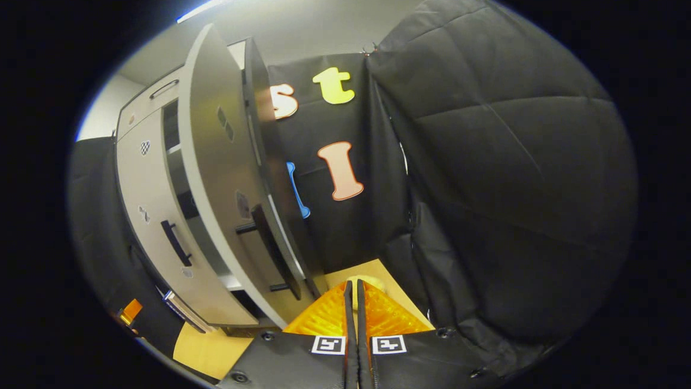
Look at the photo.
farther object (the spot at pixel (338,127) | the spot at pixel (505,282)): the spot at pixel (338,127)
range offset the spot at pixel (447,318) behind the spot at pixel (473,147): 10 cm
line length the spot at pixel (447,318) to the spot at pixel (467,146): 40 cm
far object the spot at pixel (467,146) vs the spot at pixel (315,134): the spot at pixel (315,134)
the spot at pixel (465,151) depth from viewpoint: 21 cm
distance between the spot at pixel (465,151) and the spot at pixel (315,134): 26 cm
